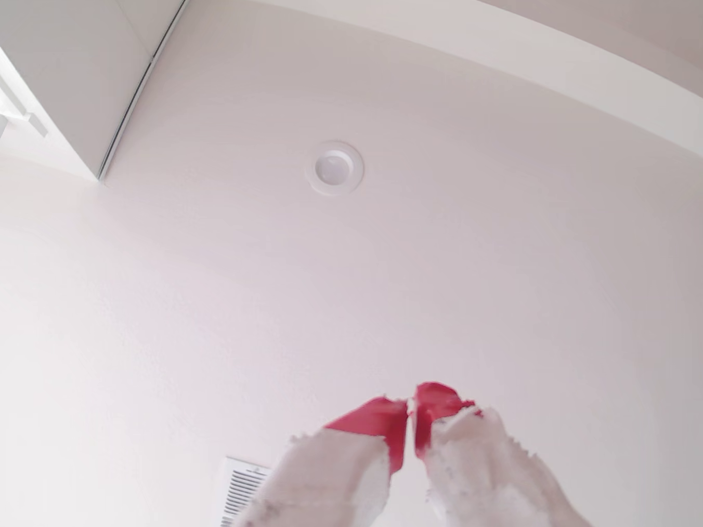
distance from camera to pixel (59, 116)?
76.4 centimeters
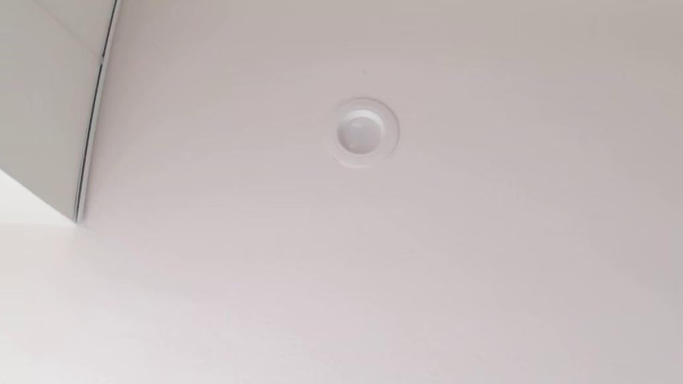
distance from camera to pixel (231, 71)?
98.2 centimeters
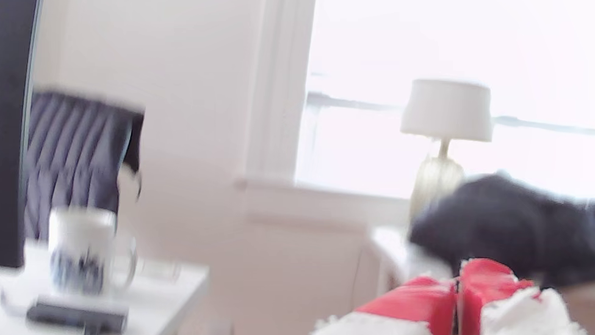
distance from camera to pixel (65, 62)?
199.1 centimeters
